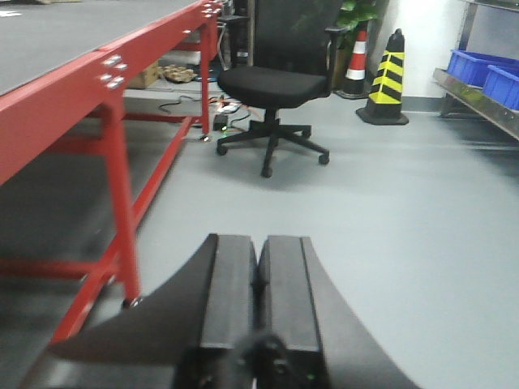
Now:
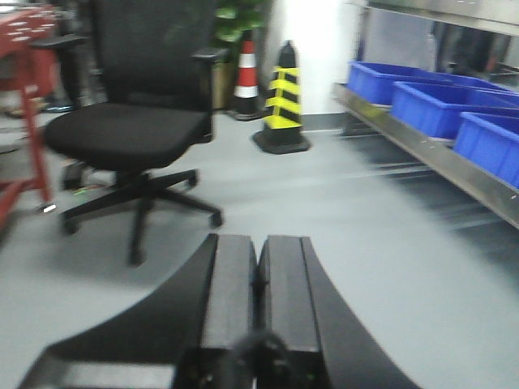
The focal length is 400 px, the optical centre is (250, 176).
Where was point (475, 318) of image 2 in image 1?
[504, 311]
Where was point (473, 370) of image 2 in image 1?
[498, 359]
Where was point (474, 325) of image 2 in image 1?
[503, 317]
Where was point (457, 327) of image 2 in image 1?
[485, 318]
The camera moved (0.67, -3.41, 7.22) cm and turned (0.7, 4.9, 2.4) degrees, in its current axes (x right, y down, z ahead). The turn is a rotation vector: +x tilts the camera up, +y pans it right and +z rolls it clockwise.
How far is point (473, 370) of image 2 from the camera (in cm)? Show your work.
In image 1: (498, 359)
Lens distortion: small
With the camera's turn undone = (498, 359) rotated by (-0.7, -4.9, -2.4) degrees = (461, 347)
Disparity in y = 347 - 370 = -23 px
Pixels from centre = 347 - 176 = 171 px
Depth = (focal length * move down - pixels from centre * move ahead) / disparity = (400 * (-3.41) - 171 * 7.22) / (-23) = (-1364 - 1234.62) / (-23) = -2598.62 / (-23) = 113.0 cm
